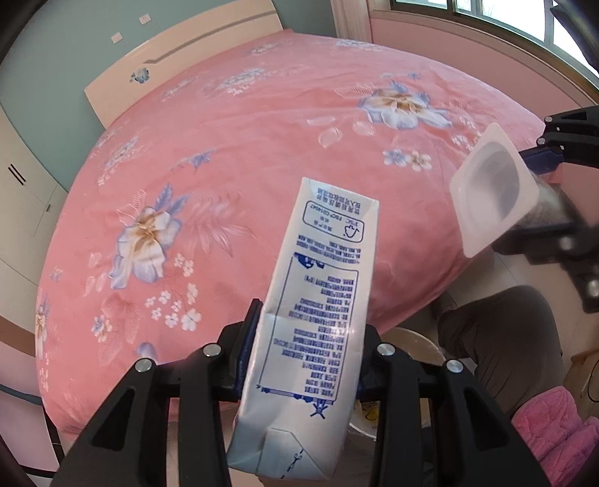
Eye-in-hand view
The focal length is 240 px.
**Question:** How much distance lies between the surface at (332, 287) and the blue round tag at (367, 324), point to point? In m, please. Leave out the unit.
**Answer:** Blue round tag not visible.

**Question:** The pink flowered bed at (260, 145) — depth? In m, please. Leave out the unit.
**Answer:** 0.443

